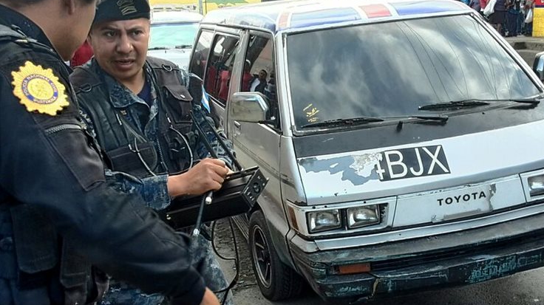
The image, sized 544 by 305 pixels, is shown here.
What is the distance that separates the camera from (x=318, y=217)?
3420 mm

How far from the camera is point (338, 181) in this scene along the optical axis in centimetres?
342

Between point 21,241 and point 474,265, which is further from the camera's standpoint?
point 474,265

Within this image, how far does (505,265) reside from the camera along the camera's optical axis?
11.3 ft

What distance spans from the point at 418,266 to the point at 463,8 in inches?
82.8

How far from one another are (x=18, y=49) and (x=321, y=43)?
114 inches

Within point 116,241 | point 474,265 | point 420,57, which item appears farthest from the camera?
point 420,57

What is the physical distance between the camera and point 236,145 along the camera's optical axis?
4.78m

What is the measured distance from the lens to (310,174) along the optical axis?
3.47 metres

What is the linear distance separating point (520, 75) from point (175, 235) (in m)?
3.32

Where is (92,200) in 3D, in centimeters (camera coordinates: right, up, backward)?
(-38, -10, -138)

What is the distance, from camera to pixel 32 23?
1584mm

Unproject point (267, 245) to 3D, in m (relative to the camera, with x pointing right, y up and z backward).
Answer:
(-0.03, -0.60, -4.11)

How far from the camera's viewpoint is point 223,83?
5078mm

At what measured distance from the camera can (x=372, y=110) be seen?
151 inches

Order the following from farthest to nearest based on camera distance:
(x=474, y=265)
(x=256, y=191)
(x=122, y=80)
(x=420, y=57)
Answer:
(x=420, y=57) > (x=474, y=265) > (x=122, y=80) > (x=256, y=191)

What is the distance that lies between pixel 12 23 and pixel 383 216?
2321 millimetres

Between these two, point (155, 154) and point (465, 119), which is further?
point (465, 119)

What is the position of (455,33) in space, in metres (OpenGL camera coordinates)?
(1.24, 0.80, -4.32)

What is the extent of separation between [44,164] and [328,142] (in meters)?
2.38

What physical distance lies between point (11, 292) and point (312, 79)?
2758mm

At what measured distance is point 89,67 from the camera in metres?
2.66

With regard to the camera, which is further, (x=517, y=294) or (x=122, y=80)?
(x=517, y=294)
